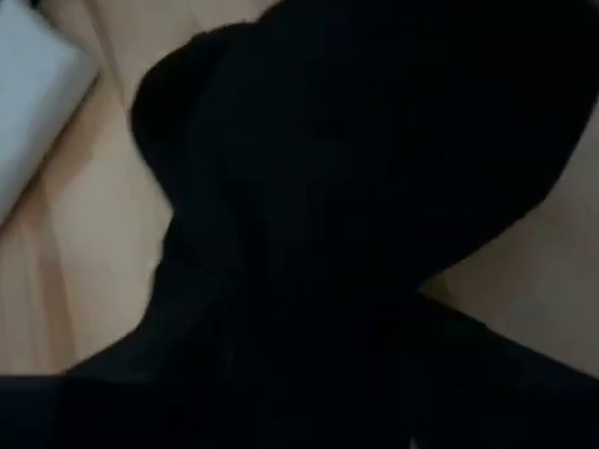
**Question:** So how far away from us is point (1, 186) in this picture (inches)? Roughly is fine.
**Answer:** 14 in, roughly.

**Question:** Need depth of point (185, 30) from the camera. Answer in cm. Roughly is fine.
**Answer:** The camera is 32 cm from point (185, 30).

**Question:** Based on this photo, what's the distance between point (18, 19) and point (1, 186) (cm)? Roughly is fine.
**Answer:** About 18 cm, straight-line.

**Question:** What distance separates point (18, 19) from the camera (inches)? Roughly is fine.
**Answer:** It's about 16 in away.

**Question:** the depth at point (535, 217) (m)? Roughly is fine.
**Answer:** Approximately 0.18 m.

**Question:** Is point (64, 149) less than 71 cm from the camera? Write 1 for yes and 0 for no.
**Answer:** 1

